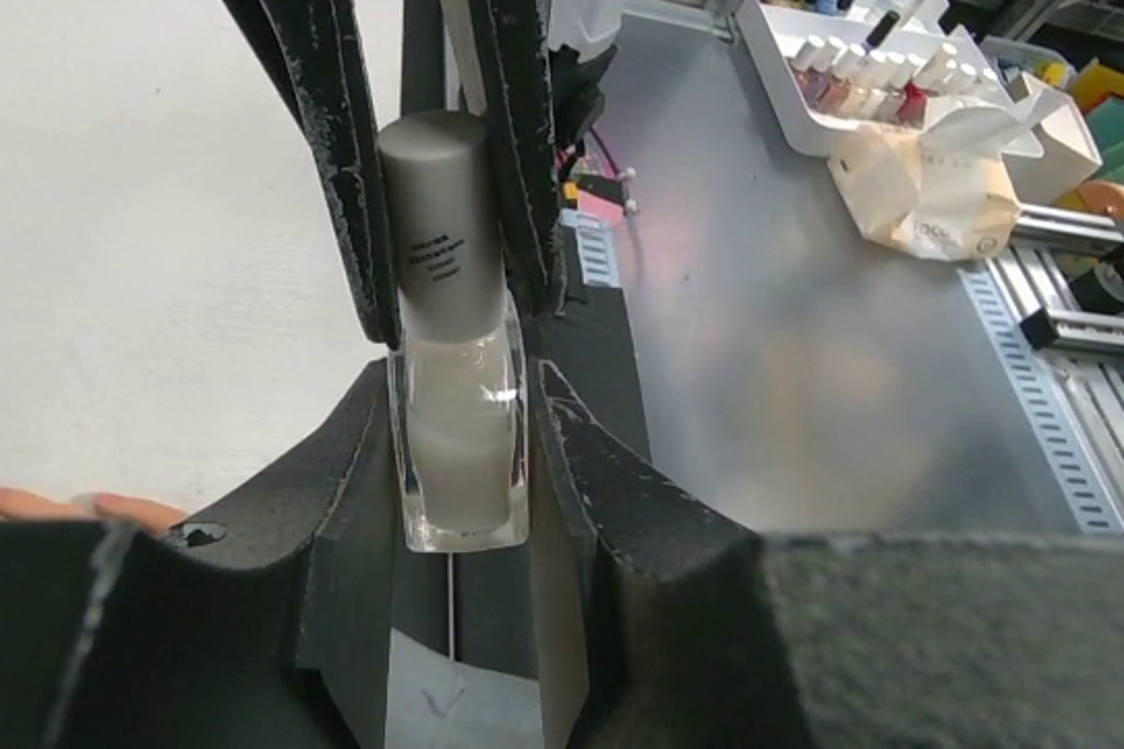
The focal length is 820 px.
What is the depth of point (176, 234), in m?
0.528
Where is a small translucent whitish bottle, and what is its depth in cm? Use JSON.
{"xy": [458, 365], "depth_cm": 11.8}
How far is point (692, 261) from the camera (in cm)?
63.1
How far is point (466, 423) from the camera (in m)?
0.119
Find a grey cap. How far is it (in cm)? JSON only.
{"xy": [435, 154], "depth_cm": 10.6}
